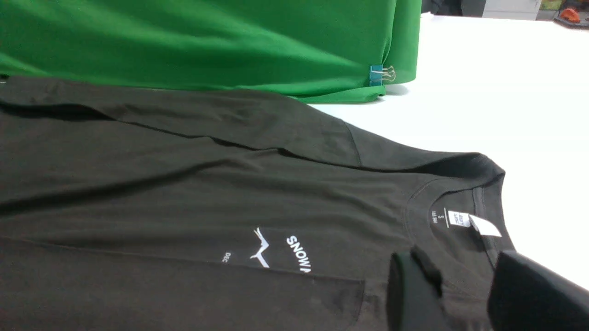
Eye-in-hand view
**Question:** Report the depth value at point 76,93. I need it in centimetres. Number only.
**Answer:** 63.2

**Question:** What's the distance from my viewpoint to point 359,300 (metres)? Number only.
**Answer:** 0.316

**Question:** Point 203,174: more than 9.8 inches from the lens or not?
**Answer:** yes

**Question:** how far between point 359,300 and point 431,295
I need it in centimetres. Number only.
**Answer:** 23.8

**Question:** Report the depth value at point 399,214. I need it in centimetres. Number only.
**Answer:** 40.8

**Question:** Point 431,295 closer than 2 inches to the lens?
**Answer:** no

